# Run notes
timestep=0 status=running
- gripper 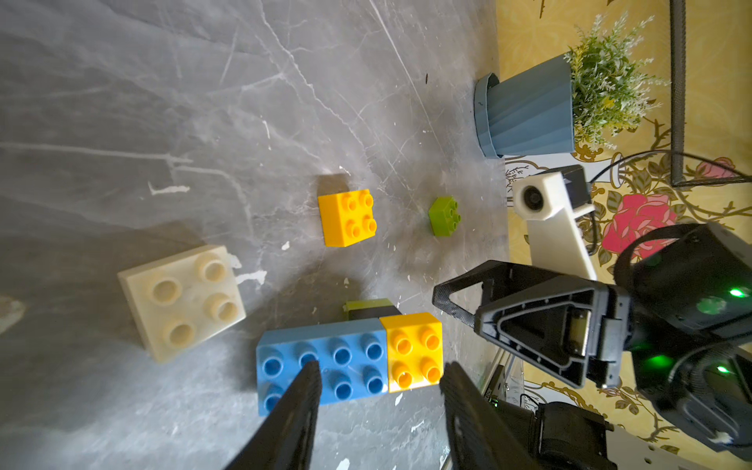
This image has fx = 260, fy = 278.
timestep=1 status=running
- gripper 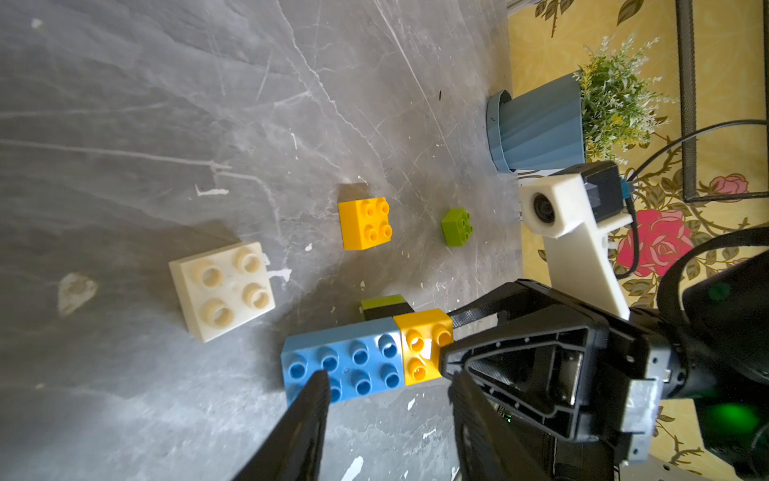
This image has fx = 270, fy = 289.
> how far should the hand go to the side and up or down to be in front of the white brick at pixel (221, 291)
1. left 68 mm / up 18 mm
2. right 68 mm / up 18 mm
1
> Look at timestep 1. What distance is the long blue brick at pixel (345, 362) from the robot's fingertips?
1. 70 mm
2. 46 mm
2
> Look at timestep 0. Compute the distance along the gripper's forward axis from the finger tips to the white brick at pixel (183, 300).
12 mm
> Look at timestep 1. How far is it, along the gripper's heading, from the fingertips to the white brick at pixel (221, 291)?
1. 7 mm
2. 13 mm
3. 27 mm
3
